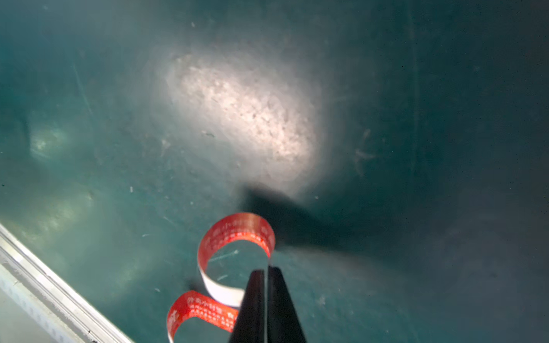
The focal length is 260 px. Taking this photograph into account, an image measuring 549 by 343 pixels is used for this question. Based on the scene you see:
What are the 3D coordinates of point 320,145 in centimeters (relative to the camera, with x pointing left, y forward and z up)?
(-1.5, 8.5, 0.8)

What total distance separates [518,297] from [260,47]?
4.14 inches

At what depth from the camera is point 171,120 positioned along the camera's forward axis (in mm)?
102

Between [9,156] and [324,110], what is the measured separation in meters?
0.215

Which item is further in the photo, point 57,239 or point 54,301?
point 54,301

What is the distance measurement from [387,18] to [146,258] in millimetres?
162

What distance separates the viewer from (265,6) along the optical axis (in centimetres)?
7.1

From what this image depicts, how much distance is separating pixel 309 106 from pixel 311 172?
2.2cm

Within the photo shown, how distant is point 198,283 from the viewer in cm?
14.7

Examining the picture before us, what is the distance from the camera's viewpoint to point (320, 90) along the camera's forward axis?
77 millimetres

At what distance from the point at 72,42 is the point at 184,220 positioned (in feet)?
0.292

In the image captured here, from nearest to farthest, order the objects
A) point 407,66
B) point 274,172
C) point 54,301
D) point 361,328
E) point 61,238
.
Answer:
point 407,66, point 274,172, point 361,328, point 61,238, point 54,301

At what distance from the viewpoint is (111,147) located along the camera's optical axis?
0.405 ft

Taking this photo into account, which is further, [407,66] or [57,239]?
[57,239]

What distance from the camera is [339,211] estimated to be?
0.309ft

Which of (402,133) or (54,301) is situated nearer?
(402,133)

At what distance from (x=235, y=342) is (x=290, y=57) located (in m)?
0.073

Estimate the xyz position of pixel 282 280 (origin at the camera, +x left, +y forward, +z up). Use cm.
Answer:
(-0.2, 9.0, -3.3)

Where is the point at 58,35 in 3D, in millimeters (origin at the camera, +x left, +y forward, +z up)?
(95, 103, 56)

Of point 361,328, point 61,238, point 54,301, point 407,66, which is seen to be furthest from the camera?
point 54,301

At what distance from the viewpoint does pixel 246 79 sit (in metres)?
0.083

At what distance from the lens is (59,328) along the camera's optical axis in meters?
0.277

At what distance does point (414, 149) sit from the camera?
76 millimetres
